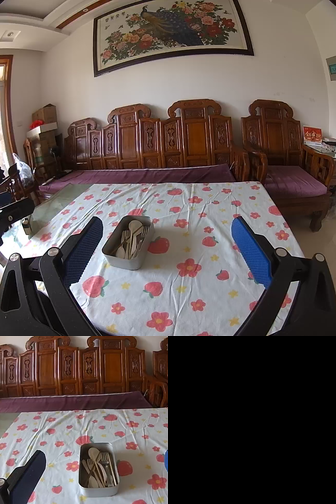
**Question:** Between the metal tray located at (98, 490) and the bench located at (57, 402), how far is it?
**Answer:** ~1.091 metres.

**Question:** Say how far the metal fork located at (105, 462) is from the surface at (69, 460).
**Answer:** ~0.145 metres.

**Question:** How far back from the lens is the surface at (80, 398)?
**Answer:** ~1.412 metres.

